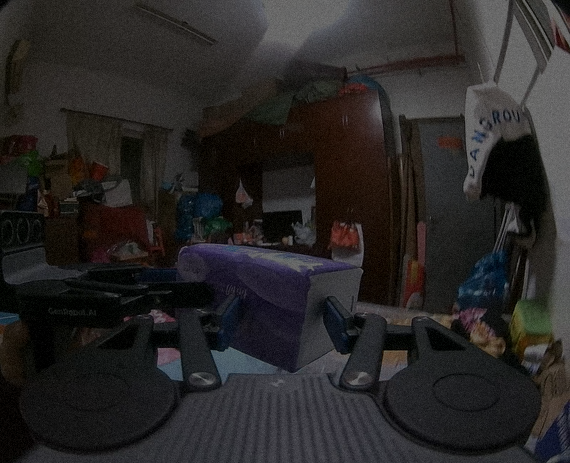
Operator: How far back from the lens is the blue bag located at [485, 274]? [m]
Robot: around 1.25 m
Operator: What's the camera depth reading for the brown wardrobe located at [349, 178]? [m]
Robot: around 2.53 m
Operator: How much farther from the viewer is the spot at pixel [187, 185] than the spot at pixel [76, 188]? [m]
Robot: around 1.38 m
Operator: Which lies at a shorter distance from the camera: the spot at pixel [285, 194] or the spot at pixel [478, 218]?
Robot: the spot at pixel [478, 218]
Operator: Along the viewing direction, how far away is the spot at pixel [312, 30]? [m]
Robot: around 2.35 m
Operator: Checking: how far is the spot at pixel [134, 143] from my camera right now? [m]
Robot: around 3.28 m
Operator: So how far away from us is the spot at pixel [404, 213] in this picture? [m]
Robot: around 2.53 m
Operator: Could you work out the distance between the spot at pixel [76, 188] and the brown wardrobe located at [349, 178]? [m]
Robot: around 3.03 m
